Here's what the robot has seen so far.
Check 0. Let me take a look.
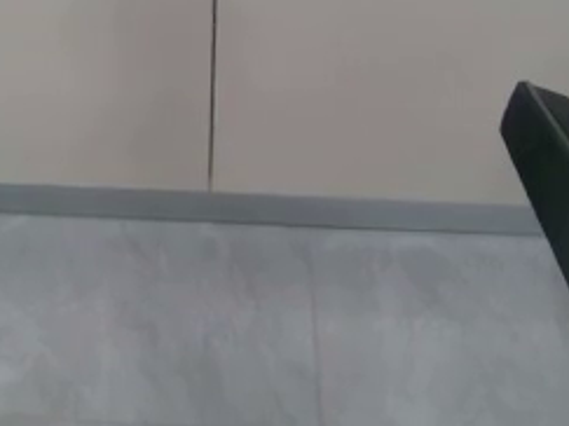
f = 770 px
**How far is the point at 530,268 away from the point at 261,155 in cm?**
approx. 38.1 cm

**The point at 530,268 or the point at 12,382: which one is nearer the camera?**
the point at 12,382

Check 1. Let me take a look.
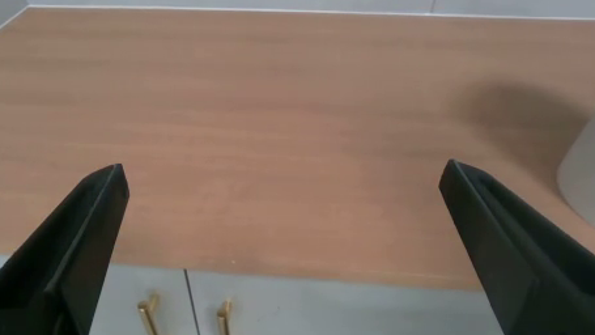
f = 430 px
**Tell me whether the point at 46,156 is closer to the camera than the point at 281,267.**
no

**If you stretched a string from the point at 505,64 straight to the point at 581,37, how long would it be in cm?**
approx. 20.9 cm

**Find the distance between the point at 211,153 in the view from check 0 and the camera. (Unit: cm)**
approx. 83.8 cm

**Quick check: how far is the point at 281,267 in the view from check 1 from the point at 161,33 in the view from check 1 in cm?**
approx. 54.3 cm

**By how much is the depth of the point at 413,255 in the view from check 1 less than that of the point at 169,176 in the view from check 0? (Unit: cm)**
46.9 cm

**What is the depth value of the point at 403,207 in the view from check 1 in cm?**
approx. 44.2 cm

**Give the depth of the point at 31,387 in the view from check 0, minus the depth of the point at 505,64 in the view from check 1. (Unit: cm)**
10.8 cm

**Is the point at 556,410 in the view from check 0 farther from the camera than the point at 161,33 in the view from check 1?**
yes

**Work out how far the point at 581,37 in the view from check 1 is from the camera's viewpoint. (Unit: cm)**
approx. 81.2 cm

